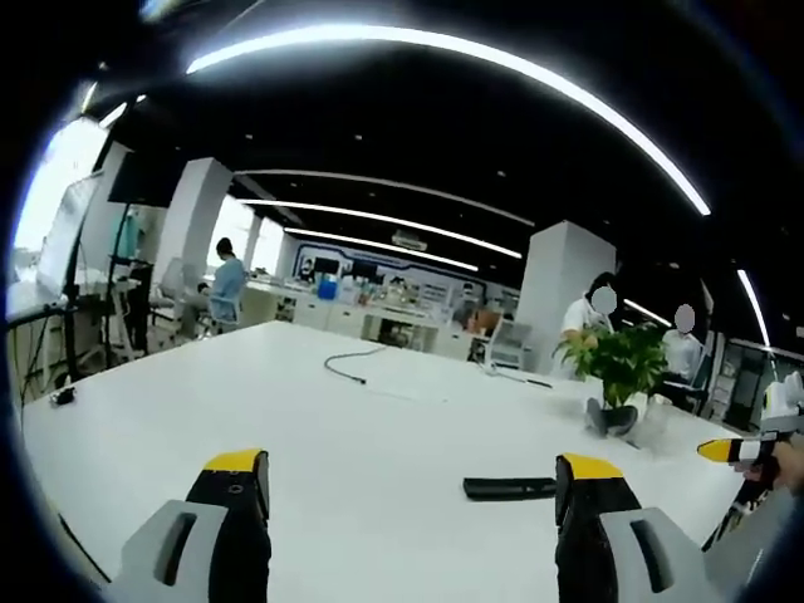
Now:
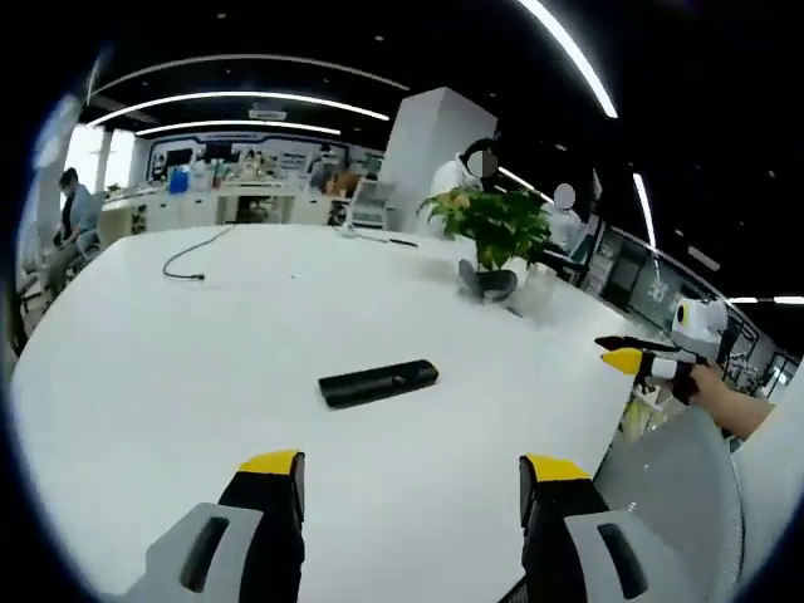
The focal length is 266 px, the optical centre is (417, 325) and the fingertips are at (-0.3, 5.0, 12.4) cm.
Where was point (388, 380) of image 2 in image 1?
[521, 488]
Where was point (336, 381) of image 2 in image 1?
[478, 481]
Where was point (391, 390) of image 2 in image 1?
[522, 495]
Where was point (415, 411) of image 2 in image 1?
[541, 515]
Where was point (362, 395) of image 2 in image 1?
[498, 495]
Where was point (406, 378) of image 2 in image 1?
[535, 489]
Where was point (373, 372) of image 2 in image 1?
[509, 480]
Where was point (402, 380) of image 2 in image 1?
[532, 489]
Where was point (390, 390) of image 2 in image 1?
[521, 495]
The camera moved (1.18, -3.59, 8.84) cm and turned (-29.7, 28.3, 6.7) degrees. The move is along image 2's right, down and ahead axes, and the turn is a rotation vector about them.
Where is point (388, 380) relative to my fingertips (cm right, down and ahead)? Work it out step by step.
Same point in image 1: (521, 488)
Lens distortion: too large to triangulate
Depth by eye ≈ 30.5 cm
Right of the camera = (x − centre x) × depth ÷ focal length = (388 − 417) × 30.5 ÷ 266 = -3.3 cm
Down from the camera = (y − centre y) × depth ÷ focal length = (380 − 325) × 30.5 ÷ 266 = 6.3 cm
From the fingertips = (right, down, depth) − fingertips = (-3.3, 6.3, 30.5) − (-0.3, 5.0, 12.4) = (-3.0, 1.3, 18.1) cm
Between the fingers? no
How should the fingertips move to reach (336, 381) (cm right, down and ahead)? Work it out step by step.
Same point in image 1: (478, 481)
Lens distortion: too large to triangulate
Depth by eye ≈ 28.0 cm
Right of the camera ≈ -9.0 cm
Down from the camera ≈ 6.1 cm
From the fingertips = (right, down, depth) − fingertips = (-9.0, 6.1, 28.0) − (-0.3, 5.0, 12.4) = (-8.7, 1.1, 15.6) cm
Between the fingers? no
